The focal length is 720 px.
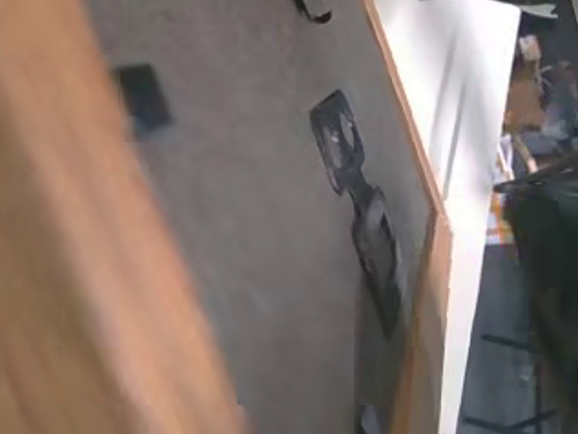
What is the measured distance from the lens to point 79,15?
63mm

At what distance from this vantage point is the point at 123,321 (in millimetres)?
59

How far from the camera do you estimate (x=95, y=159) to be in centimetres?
6.0

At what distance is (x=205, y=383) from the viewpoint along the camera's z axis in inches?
2.71

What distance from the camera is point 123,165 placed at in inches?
2.50

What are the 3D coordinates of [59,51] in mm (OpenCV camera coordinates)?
(-19, -14, 59)

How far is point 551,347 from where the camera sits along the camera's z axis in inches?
3.48

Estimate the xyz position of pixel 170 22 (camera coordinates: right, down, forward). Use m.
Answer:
(-0.013, -0.021, 0.077)

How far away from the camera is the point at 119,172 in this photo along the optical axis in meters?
0.063

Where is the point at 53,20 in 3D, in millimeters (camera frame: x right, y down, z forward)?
(-20, -17, 59)

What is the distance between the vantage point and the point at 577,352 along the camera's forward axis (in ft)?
0.276

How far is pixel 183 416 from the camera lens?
0.211 feet
